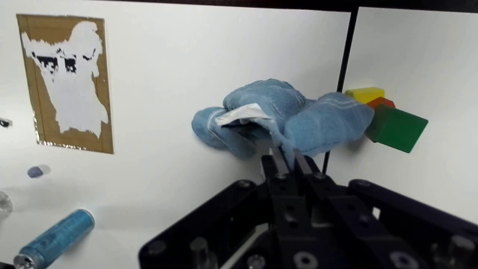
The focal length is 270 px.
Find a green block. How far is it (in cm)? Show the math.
Location: (396, 129)
Endpoints: (389, 146), (402, 111)
Span in pixels = sqrt((402 - 389)^2 + (146 - 111)^2) = 37 px
True span ≈ 5.0 cm
Distance = focal length * true span / span in pixels = 270 * 5.0 / 37 = 36.5 cm
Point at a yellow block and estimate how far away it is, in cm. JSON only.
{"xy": [366, 94], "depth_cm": 44.7}
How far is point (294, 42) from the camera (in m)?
0.49
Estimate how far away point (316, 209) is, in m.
0.12
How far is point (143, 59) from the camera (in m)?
0.56
